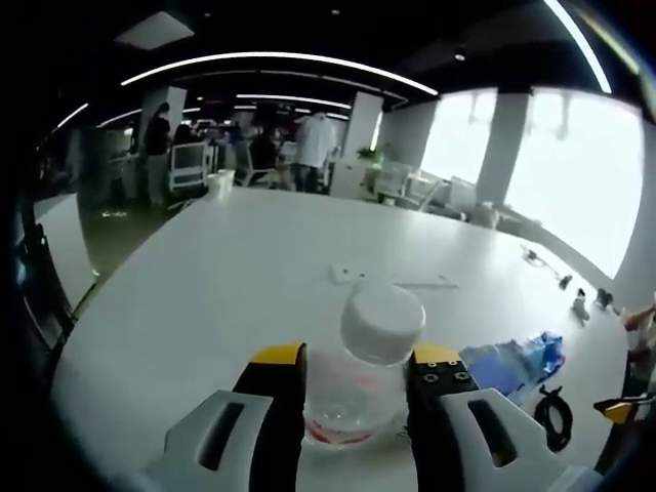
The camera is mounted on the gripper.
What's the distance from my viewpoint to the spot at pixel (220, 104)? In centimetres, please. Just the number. 209.5
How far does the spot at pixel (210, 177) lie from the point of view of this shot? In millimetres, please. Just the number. 604
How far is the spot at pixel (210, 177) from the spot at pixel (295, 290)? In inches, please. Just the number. 22.2
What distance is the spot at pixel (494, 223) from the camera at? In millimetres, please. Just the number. 1788
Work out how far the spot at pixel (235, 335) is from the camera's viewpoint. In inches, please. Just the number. 9.2
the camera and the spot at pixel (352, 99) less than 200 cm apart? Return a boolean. false
